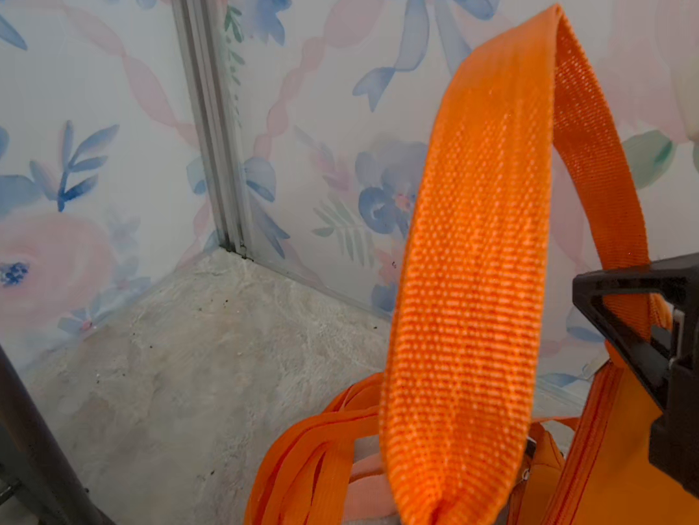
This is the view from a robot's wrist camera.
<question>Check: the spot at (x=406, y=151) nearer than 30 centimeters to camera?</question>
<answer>No</answer>
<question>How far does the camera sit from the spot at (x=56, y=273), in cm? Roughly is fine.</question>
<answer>About 54 centimeters</answer>
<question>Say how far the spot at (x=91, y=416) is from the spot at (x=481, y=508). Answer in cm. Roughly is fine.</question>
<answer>About 50 centimeters</answer>
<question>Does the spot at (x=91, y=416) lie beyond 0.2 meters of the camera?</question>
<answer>Yes</answer>
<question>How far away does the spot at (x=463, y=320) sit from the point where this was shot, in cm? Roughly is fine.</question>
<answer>About 7 centimeters</answer>
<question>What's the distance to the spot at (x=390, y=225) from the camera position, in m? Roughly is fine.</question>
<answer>About 0.57 meters</answer>
